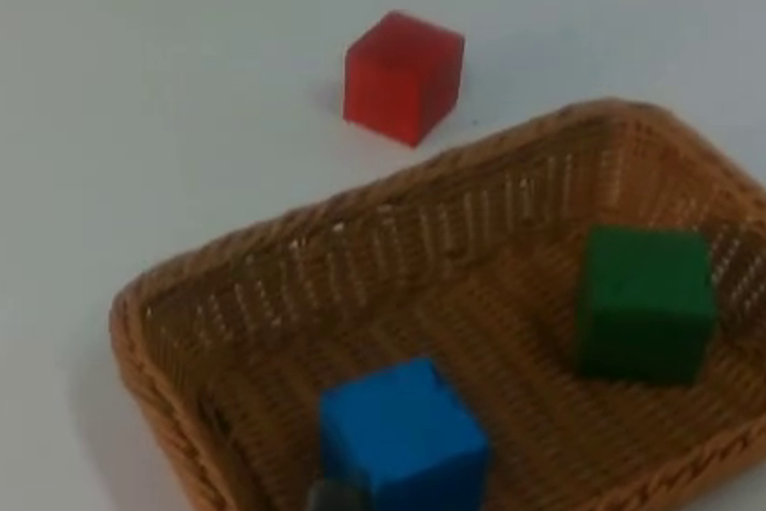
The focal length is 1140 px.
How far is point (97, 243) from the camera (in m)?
0.596
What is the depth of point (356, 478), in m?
0.429
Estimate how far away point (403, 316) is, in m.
0.541
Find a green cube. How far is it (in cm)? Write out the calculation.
Location: (647, 303)
Opposite edges: (642, 380), (653, 232)
Size in the image = √((653 − 642)² + (380 − 232)²) = 148 px
Physical size ≈ 6.6 cm
Depth = focal length × physical size ÷ size in the image = 1140 × 6.6 ÷ 148 = 50.8 cm
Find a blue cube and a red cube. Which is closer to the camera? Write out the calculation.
Blue cube: pixel (399, 435), depth ≈ 43.1 cm
Red cube: pixel (403, 66), depth ≈ 61.5 cm
Comparison: 43.1 < 61.5
Closer: blue cube
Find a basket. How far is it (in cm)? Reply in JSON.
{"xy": [444, 262], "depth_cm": 55.0}
